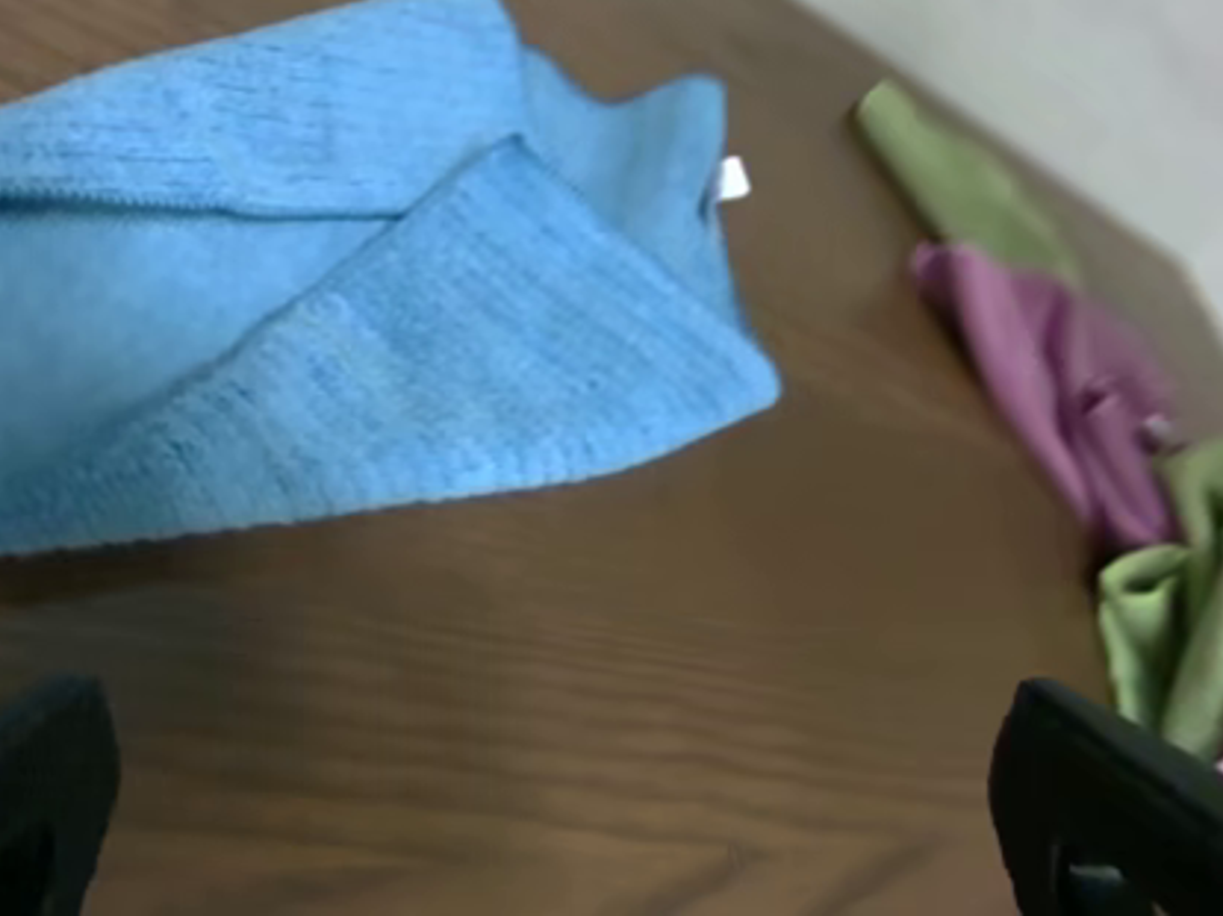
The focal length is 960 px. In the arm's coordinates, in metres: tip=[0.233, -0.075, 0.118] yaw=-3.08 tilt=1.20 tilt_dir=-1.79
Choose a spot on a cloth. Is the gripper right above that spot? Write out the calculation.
Cloth: at (299, 278)
Going straight down, the gripper lands at: (132, 903)
Offset right in the image ~ 0.002 m
Offset up in the image ~ 0.157 m
Image right, in the arm's axes = (cos(yaw), sin(yaw)) = (cos(-3.08), sin(-3.08)) = (-0.998, -0.062)
Image up, in the arm's axes = (-sin(yaw), cos(yaw)) = (0.062, -0.998)
Move = offset right * image right + offset up * image up = 0.002 * (-0.998, -0.062) + 0.157 * (0.062, -0.998) = (0.008, -0.157) m
Target = tip + move = (0.233, -0.075) + (0.008, -0.157) = (0.241, -0.232) m
Length of the move = sqrt(0.008**2 + (-0.157)**2) = 0.157 m
Lined up (within 0.02 m)? 0.157 >= 0.02, so no
